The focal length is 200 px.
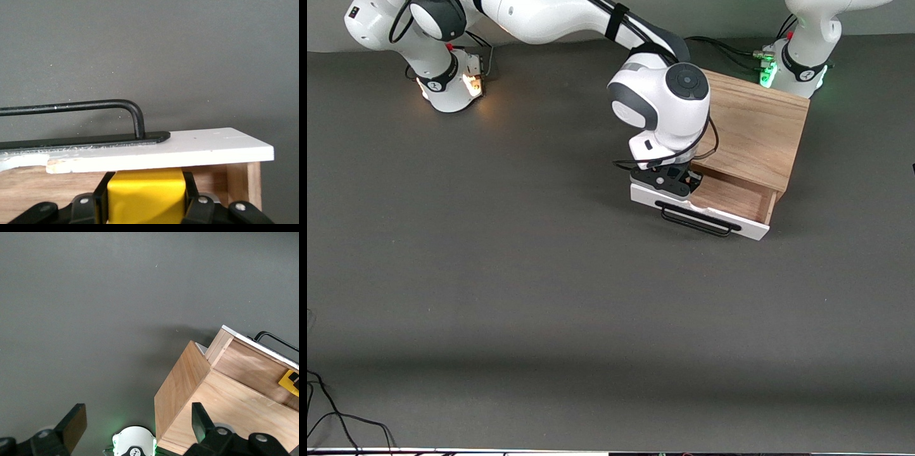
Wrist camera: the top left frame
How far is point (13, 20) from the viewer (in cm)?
30.7

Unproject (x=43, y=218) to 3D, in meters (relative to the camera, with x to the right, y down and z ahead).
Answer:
(-0.053, 0.053, 0.102)

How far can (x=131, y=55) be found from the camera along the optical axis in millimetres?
304

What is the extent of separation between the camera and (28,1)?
0.304 metres

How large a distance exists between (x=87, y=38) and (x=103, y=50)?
2.8 centimetres

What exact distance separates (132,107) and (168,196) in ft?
0.232

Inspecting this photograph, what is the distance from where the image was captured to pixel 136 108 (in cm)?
16.0

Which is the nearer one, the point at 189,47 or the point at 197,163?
the point at 197,163

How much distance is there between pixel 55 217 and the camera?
11.0 cm

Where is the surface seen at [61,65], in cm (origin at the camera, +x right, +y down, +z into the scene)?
(-13.2, -7.0, 30.9)

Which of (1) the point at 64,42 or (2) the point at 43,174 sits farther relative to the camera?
(1) the point at 64,42

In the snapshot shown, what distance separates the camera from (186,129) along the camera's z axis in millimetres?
309

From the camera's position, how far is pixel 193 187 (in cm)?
13.2

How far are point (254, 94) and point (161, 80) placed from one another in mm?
143

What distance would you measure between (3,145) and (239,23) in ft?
1.049

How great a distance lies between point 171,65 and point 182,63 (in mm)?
17

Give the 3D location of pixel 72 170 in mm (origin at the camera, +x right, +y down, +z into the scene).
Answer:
(-45, 35, 122)

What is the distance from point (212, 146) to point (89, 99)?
0.226 m

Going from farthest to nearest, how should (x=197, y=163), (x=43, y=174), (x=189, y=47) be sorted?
(x=189, y=47) > (x=43, y=174) > (x=197, y=163)

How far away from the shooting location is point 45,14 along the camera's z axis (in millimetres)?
305

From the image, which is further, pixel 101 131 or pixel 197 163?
pixel 101 131

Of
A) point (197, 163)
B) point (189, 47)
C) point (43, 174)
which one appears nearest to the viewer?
point (197, 163)

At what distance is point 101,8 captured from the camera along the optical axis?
0.986ft
